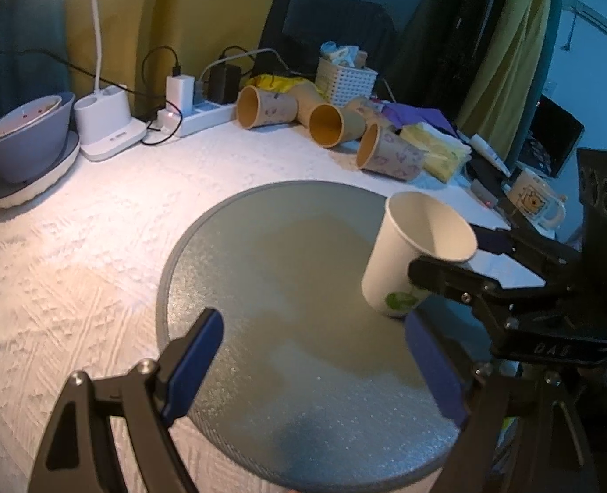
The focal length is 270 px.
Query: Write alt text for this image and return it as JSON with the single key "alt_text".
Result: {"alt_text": "Robot grippers around a white paper cup on a grey mat, with more cups and chargers at the back of the table"}
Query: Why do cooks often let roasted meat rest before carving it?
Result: Resting helps the meat keep more of its juices when it is cut.
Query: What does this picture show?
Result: A black gripper reaches in from the right to a white paper cup on a table, while another pair of gripper fingers is in the foreground and several cups lie on their sides at the back.
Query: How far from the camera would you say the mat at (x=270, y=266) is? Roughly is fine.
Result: It's about 218 millimeters away.
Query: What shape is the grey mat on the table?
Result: The grey mat is round.
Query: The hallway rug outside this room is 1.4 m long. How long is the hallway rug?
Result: The hallway rug is 1.4 m long.
